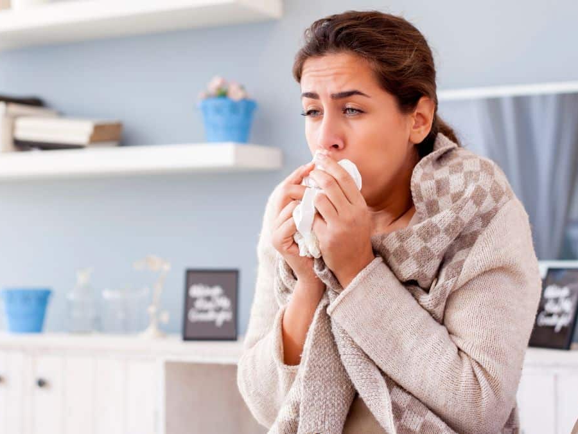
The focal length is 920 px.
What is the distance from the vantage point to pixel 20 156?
3137 mm

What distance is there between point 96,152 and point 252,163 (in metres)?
0.55

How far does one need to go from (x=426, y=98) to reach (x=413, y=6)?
1.44 meters

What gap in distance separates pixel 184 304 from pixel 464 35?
1.16 metres

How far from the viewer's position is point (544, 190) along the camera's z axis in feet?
8.41

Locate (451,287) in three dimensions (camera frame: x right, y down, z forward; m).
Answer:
(0.23, 0.10, 1.33)

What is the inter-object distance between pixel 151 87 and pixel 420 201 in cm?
196

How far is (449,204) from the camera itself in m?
1.39

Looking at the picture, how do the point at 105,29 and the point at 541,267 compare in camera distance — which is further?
the point at 105,29

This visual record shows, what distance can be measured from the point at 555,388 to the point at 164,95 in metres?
1.67

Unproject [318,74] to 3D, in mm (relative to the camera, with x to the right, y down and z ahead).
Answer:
(45, -217, 1405)

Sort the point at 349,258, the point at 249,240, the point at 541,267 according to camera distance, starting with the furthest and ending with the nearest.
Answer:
the point at 249,240
the point at 541,267
the point at 349,258

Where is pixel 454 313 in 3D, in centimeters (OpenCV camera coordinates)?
(24, 14, 134)

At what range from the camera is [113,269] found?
3.26 meters

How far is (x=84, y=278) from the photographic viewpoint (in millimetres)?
3170

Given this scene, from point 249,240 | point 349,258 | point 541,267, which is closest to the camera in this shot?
point 349,258

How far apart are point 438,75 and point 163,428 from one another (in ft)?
4.28

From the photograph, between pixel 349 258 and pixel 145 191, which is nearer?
pixel 349 258

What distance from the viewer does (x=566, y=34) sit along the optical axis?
2.59 meters

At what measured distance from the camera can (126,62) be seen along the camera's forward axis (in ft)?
10.7

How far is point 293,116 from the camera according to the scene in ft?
9.71

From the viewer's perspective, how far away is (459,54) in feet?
8.97

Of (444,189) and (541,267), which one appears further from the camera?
(541,267)
